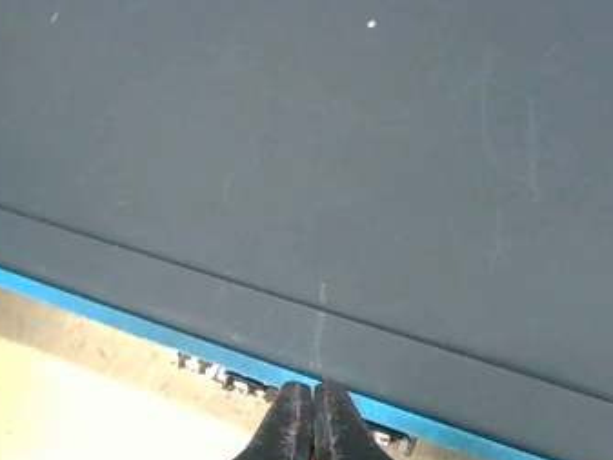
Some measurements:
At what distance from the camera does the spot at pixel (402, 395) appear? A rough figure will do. Seen from the camera, the spot at pixel (402, 395) lies at a depth of 7 in.
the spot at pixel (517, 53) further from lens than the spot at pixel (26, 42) No.
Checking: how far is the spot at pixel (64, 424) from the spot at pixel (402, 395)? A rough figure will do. Between the spot at pixel (64, 424) and the spot at pixel (402, 395), the distance is 5 in.
